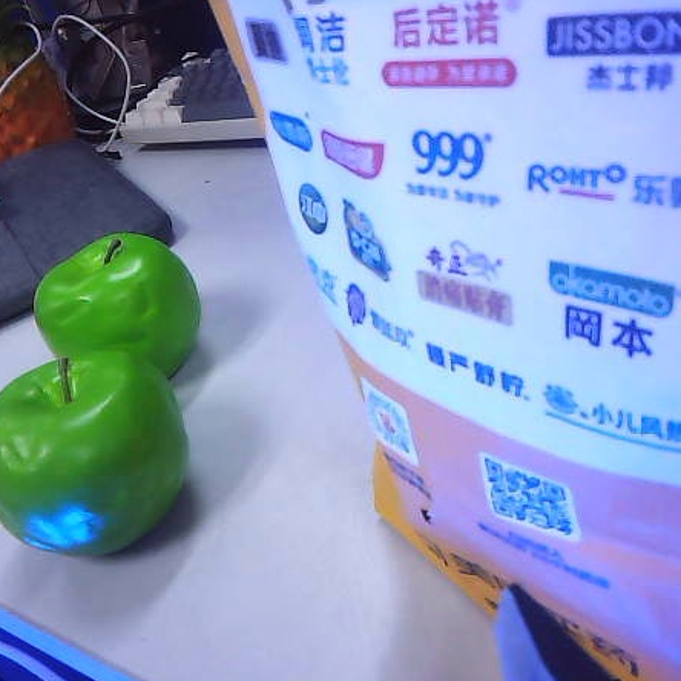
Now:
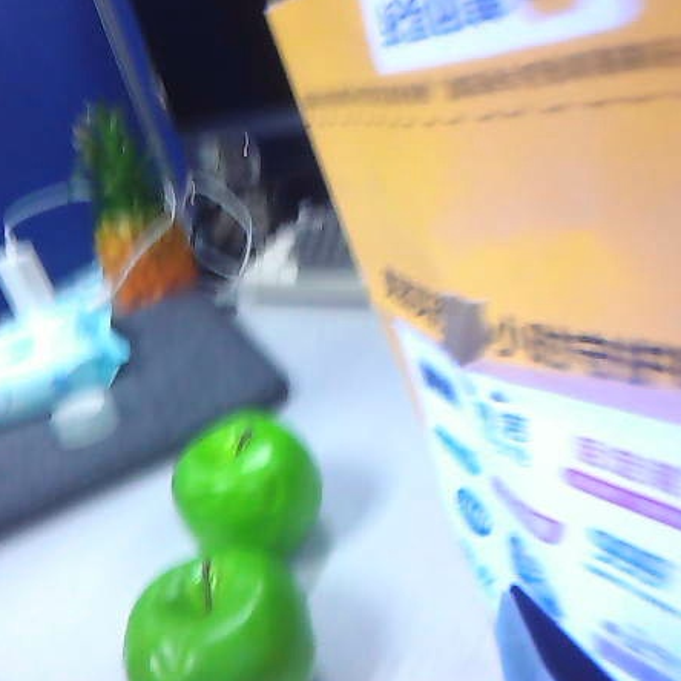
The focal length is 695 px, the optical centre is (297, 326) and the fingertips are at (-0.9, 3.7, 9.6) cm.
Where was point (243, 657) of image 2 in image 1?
[102, 440]
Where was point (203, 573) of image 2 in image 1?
[61, 369]
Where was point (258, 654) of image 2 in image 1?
[119, 438]
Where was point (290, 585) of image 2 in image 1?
[158, 378]
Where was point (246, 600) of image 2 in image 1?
[107, 391]
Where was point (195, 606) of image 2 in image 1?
[52, 400]
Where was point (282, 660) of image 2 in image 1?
[148, 448]
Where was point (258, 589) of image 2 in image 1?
[120, 380]
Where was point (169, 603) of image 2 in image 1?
[25, 400]
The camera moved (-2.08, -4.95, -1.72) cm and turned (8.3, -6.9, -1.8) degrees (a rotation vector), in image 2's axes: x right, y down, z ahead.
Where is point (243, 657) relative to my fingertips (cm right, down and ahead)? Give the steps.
Match in image 1: (102, 440)
Lens distortion: small
Without the rotation = (102, 440) rotated by (-8.3, 6.9, 1.8) degrees = (180, 537)
Shift in y = 537 - 657 = -120 px
Pixels from centre = 537 - 326 = 211 px
Depth = (focal length * move down - pixels from centre * move ahead) / shift = (695 * (-4.95) - 211 * (-1.72)) / (-120) = (-3440.25 - (-362.92)) / (-120) = -3077.33 / (-120) = 25.6 cm
Right of the camera = (x - centre x) * depth / focal length = (243 - 297) * 25.6 / 695 = -2.0 cm
Down from the camera = (y - centre y) * depth / focal length = (657 - 326) * 25.6 / 695 = 12.2 cm
Offset = (right, down, depth) - fingertips = (-2.0, 12.2, 25.6) - (-0.9, 3.7, 9.6) = (-1.1, 8.5, 16.0) cm
Between the fingers? no
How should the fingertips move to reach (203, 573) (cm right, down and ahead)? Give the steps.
Match in image 1: (61, 369)
Lens distortion: small
Without the rotation = (61, 369) rotated by (-8.3, 6.9, 1.8) degrees = (145, 463)
Shift in y = 463 - 573 = -110 px
Pixels from centre = 463 - 326 = 137 px
Depth = (focal length * move down - pixels from centre * move ahead) / shift = (695 * (-4.95) - 137 * (-1.72)) / (-110) = (-3440.25 - (-235.64)) / (-110) = -3204.61 / (-110) = 29.1 cm
Right of the camera = (x - centre x) * depth / focal length = (203 - 297) * 29.1 / 695 = -3.9 cm
Down from the camera = (y - centre y) * depth / focal length = (573 - 326) * 29.1 / 695 = 10.3 cm
Offset = (right, down, depth) - fingertips = (-3.9, 10.3, 29.1) - (-0.9, 3.7, 9.6) = (-3.0, 6.6, 19.5) cm
Between the fingers? no
